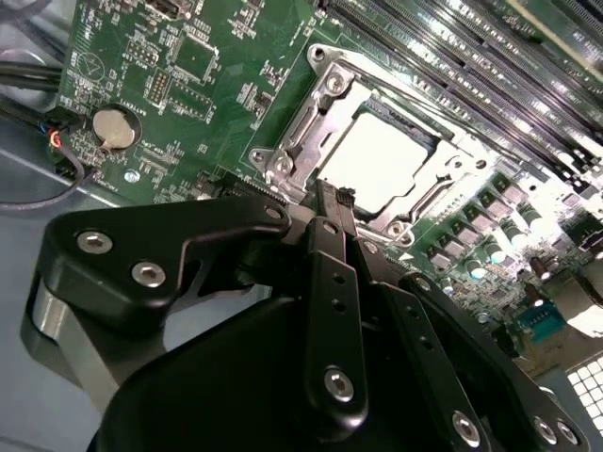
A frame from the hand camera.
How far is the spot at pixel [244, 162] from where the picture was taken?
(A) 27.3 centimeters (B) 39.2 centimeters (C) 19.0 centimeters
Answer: (C) 19.0 centimeters
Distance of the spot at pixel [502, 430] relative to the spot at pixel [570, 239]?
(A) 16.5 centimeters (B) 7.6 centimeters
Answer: (A) 16.5 centimeters
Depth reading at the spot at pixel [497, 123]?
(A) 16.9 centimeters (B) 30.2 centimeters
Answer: (A) 16.9 centimeters
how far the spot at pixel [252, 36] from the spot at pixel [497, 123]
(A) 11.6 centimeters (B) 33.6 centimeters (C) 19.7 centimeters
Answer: (A) 11.6 centimeters
